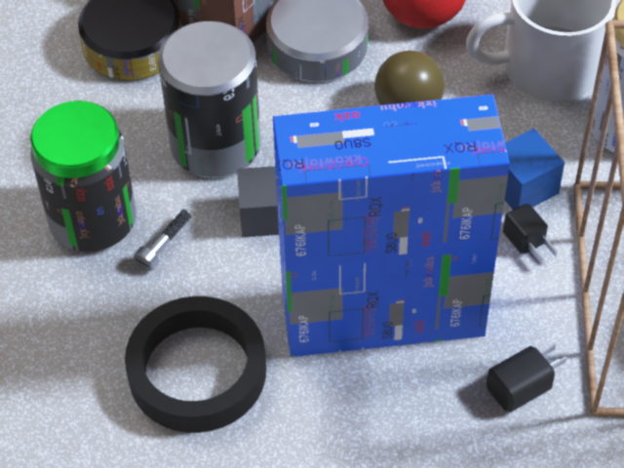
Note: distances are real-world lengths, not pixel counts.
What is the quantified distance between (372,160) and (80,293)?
30.5cm

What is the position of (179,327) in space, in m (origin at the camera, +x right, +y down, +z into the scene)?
(-0.098, 0.069, 1.183)

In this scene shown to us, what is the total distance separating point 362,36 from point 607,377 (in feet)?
1.162

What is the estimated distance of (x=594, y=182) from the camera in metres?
1.166

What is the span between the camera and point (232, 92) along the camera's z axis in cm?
118.8

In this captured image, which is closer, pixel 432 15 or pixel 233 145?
pixel 233 145

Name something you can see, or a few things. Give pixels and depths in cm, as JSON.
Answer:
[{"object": "box", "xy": [389, 222], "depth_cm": 104.7}]

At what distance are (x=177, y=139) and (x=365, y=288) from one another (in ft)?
0.739

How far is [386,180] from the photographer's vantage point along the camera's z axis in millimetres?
1009

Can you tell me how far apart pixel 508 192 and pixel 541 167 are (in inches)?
1.40

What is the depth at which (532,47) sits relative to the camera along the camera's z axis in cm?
126.9

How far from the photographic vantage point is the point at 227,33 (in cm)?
121.1

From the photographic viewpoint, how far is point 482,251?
1086 mm

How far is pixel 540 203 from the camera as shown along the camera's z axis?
1250 mm

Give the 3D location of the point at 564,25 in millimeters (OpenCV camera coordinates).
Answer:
(214, -177, 1349)

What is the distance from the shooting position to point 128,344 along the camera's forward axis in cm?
115.3

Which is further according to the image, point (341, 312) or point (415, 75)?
point (415, 75)

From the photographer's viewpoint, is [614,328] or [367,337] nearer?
[614,328]
